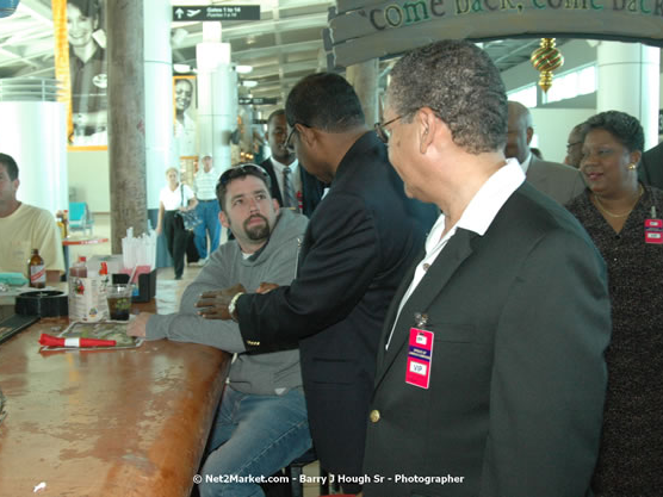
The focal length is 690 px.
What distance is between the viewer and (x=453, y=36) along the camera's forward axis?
8.16 ft

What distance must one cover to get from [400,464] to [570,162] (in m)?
4.14

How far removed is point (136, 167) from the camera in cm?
604

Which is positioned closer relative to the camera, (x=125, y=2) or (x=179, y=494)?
(x=179, y=494)

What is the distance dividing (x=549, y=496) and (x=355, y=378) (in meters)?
1.01

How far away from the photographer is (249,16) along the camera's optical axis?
1170 cm

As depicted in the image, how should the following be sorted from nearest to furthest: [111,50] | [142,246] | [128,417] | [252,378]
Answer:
[128,417]
[252,378]
[142,246]
[111,50]

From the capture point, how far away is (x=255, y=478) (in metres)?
2.23

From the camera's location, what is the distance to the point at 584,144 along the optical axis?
288 cm

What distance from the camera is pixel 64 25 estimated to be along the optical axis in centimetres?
802

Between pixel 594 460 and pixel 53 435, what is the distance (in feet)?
3.46

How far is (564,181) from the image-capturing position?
3.56 metres

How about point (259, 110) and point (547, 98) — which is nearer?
point (547, 98)

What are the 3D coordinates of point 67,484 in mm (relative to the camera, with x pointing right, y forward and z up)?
(-453, 1185, -405)

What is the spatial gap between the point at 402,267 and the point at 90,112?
7.23 metres

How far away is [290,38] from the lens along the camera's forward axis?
2425 cm

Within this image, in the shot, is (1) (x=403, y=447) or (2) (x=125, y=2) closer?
(1) (x=403, y=447)

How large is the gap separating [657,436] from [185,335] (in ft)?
5.89

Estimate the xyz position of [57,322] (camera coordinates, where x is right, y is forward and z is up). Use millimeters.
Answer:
(-1054, 2661, -285)

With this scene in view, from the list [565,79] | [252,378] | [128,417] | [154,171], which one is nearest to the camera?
[128,417]

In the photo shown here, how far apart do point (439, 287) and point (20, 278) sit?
9.20 ft

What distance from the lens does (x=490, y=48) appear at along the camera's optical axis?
25024mm

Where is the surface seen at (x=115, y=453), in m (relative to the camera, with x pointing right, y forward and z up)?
(-0.42, 1.33, -0.39)
